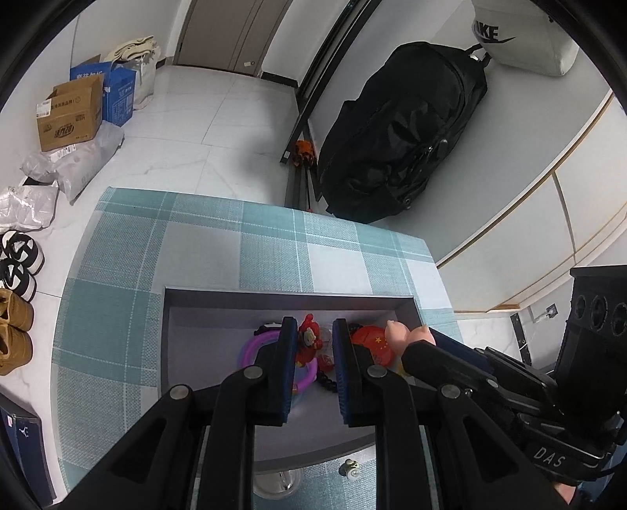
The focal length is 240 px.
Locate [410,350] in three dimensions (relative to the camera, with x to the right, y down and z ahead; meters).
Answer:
(0.049, 0.042, 0.110)

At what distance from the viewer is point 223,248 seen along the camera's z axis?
0.21 m

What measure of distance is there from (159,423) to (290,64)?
2.50 m

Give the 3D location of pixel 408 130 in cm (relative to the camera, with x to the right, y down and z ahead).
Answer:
(16.1, -23.1, 33.6)

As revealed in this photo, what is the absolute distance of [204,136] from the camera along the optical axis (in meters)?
0.95

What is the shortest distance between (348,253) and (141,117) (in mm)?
1332

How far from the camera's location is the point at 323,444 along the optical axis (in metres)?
0.15

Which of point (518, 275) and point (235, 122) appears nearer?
point (518, 275)

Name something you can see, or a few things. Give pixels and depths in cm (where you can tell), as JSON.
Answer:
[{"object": "red doll charm", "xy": [308, 341], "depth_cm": 12.1}, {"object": "purple ring", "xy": [255, 345]}]

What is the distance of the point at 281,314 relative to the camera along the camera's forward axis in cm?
16.4

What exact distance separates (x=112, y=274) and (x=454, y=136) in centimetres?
52.1

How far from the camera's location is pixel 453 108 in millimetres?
276

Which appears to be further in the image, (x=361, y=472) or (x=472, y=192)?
(x=472, y=192)

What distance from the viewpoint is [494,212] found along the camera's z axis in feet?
1.04

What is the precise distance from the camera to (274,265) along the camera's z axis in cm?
22.6

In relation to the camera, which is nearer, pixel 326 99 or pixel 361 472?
pixel 361 472

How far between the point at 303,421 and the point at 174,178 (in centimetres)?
90.7

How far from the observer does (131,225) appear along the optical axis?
175 millimetres
